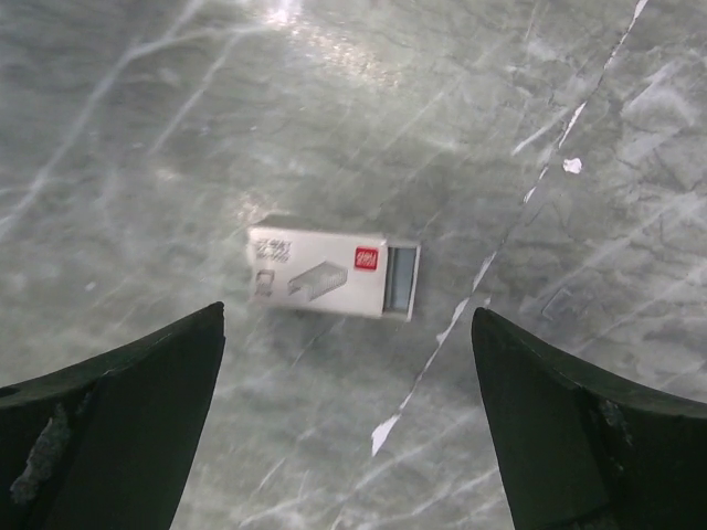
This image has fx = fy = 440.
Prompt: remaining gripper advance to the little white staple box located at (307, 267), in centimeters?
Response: Around 2.3 cm

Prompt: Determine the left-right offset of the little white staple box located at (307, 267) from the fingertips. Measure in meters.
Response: Left 0.015 m

